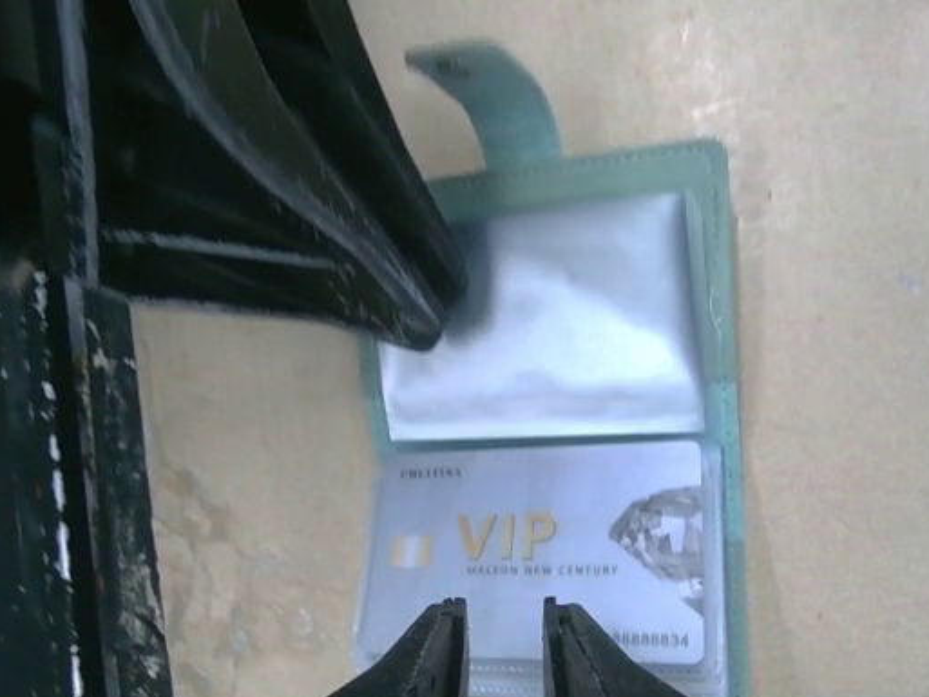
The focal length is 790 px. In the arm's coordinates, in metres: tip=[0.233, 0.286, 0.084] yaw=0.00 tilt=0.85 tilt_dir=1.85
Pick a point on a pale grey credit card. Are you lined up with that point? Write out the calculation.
Pale grey credit card: at (520, 525)
Where the gripper would land if lowered vertically: (584, 592)
Offset right in the image ~ -0.012 m
Offset up in the image ~ 0.019 m
Image right, in the arm's axes = (cos(yaw), sin(yaw)) = (cos(0.00), sin(0.00)) = (1.000, 0.000)
Image up, in the arm's axes = (-sin(yaw), cos(yaw)) = (0.000, 1.000)
Move = offset right * image right + offset up * image up = -0.012 * (1.000, 0.000) + 0.019 * (0.000, 1.000) = (-0.012, 0.019) m
Target = tip + move = (0.233, 0.286) + (-0.012, 0.019) = (0.221, 0.305) m
Length of the move = sqrt((-0.012)**2 + 0.019**2) = 0.022 m
Lined up (within 0.02 m)? 0.022 >= 0.02, so no
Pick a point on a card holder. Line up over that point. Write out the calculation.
Card holder: at (578, 362)
Where the gripper would land if lowered vertically: (584, 592)
Offset right in the image ~ 0.003 m
Offset up in the image ~ 0.060 m
Image right, in the arm's axes = (cos(yaw), sin(yaw)) = (cos(0.00), sin(0.00)) = (1.000, 0.000)
Image up, in the arm's axes = (-sin(yaw), cos(yaw)) = (0.000, 1.000)
Move = offset right * image right + offset up * image up = 0.003 * (1.000, 0.000) + 0.060 * (0.000, 1.000) = (0.003, 0.060) m
Target = tip + move = (0.233, 0.286) + (0.003, 0.060) = (0.236, 0.346) m
Length of the move = sqrt(0.003**2 + 0.060**2) = 0.060 m
Already lined up (within 0.02 m)? 0.060 >= 0.02, so no
